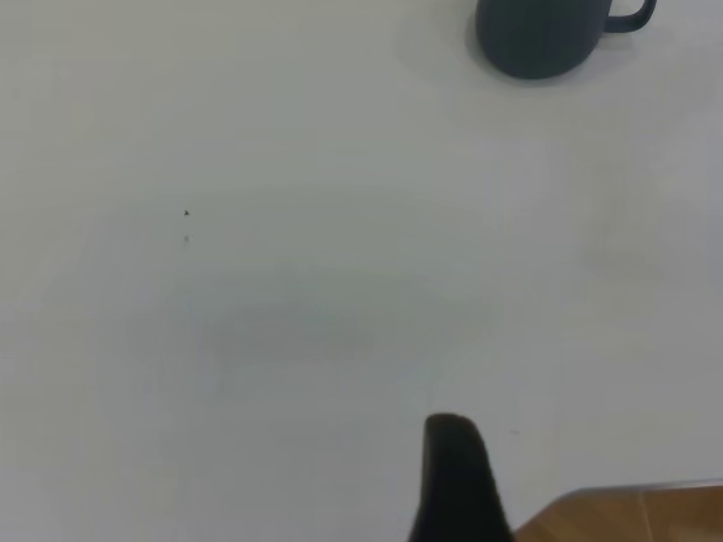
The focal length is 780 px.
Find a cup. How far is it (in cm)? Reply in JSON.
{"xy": [540, 24], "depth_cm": 54.9}
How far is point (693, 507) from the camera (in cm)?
148.7
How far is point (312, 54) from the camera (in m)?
0.620
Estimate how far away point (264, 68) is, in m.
0.616
